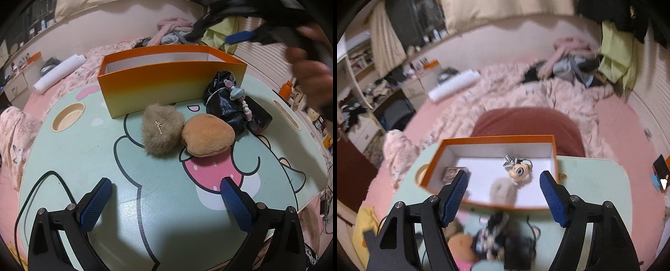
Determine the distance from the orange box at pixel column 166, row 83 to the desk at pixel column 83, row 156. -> 0.135 metres
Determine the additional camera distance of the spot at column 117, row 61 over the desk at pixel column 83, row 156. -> 0.067 metres
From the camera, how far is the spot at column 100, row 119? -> 0.170 metres
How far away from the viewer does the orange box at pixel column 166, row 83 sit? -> 0.148 metres
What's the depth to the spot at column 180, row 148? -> 0.138 metres
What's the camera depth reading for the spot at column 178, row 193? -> 0.108 metres
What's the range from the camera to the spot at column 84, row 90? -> 0.236 metres
